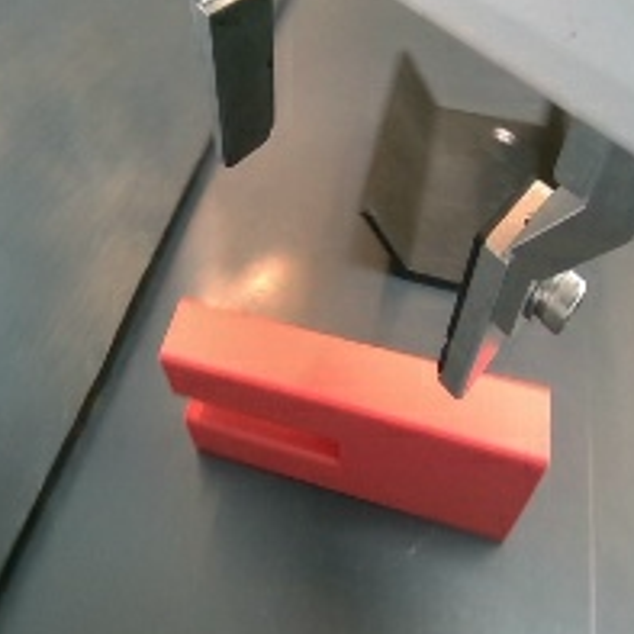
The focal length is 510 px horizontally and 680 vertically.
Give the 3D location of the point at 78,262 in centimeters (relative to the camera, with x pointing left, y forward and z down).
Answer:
(12.9, 27.0, -2.2)

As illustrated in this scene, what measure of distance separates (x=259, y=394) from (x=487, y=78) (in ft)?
0.944

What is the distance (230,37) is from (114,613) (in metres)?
0.184

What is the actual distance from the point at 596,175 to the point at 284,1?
1.361 ft

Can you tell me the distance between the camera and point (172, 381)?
21.2 centimetres

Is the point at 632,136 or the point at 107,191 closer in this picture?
the point at 632,136

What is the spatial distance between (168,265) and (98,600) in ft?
0.491

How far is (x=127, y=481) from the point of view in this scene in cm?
24.5

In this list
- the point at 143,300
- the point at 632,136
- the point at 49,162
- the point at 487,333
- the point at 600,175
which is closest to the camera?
the point at 632,136

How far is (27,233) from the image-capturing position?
0.256 m

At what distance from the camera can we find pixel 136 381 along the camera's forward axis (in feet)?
0.893

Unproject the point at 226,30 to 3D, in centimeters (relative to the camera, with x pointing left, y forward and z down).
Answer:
(2.6, 14.8, -6.3)

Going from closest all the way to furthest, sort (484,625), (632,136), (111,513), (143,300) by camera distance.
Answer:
1. (632,136)
2. (484,625)
3. (111,513)
4. (143,300)

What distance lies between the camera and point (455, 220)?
0.308m

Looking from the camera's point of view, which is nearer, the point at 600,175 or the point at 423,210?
the point at 600,175

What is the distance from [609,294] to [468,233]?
0.082 metres

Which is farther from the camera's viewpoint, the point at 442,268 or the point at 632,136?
the point at 442,268

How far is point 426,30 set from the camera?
42.0 cm

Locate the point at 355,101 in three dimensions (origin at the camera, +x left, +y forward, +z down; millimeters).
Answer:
(-29, 379, -120)

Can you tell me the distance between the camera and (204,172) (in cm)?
35.0

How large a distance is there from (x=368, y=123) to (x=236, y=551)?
24.3 centimetres

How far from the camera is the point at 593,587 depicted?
214mm

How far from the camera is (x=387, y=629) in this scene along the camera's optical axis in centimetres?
20.9
